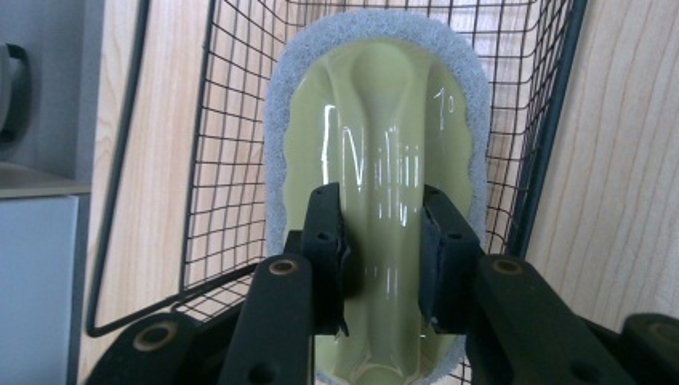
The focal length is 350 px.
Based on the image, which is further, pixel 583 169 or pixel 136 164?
pixel 136 164

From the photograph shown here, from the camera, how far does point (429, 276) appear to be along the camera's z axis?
8.2 centimetres

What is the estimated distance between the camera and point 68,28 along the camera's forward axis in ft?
3.982

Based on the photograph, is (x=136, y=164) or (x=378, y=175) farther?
(x=136, y=164)

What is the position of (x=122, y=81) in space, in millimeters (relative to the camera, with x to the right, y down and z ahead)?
(-187, -96, 298)

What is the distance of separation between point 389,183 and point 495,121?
0.408ft

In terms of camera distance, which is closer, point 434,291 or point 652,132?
point 434,291

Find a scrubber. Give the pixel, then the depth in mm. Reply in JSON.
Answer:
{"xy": [377, 121], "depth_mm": 87}

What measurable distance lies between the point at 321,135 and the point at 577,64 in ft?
0.483

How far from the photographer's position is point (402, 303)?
8.8 cm

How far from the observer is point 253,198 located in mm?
249

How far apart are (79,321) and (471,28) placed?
4.966ft

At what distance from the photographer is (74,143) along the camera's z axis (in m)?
1.241

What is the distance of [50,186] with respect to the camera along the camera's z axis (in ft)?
3.655

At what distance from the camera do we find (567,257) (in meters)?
0.177

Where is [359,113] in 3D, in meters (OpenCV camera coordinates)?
(0.005, -0.020, 0.087)

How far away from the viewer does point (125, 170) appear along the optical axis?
0.992 feet
